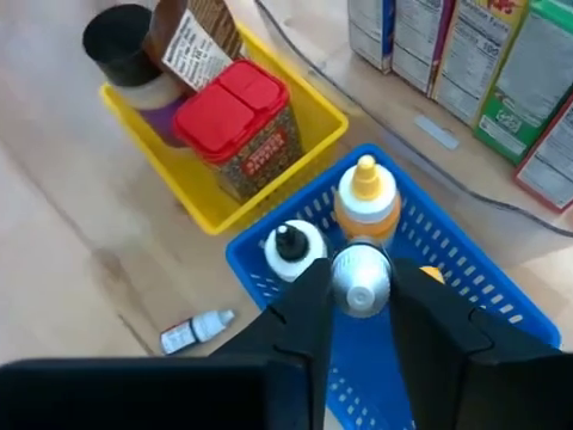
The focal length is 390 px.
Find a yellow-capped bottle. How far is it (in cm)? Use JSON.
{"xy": [369, 202], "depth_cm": 18.2}
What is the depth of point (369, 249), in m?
0.104
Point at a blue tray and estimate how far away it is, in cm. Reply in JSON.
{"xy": [369, 405], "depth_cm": 23.3}
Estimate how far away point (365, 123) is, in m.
0.315
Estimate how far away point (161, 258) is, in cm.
28.6
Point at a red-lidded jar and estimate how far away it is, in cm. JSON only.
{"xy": [235, 121], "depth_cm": 22.2}
